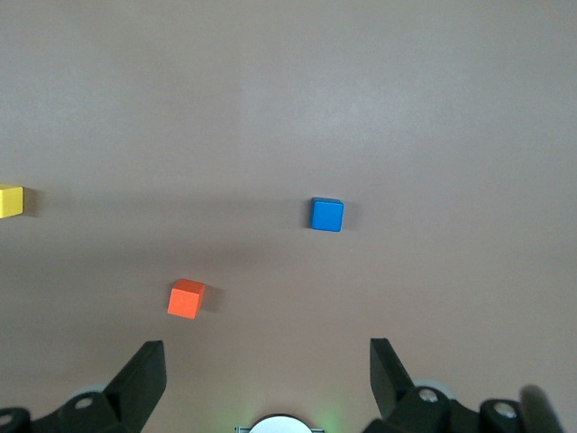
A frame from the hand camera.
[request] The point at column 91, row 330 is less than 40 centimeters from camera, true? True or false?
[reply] False
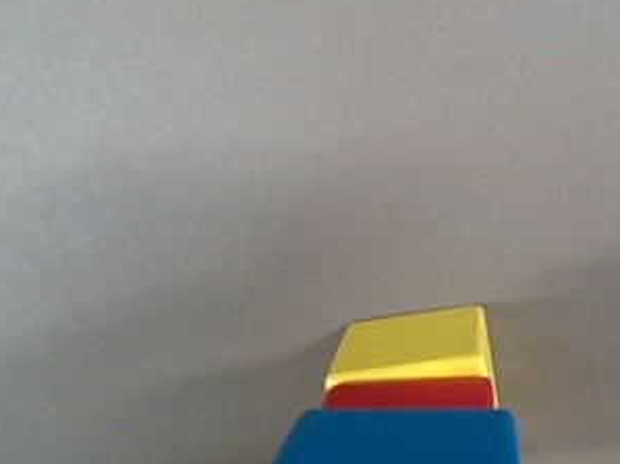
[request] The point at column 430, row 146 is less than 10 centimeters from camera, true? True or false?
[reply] False
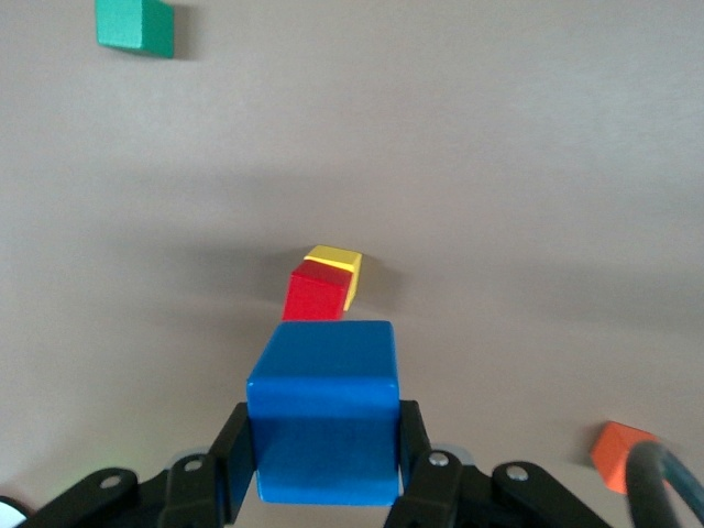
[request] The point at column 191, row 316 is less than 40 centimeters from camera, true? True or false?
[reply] False
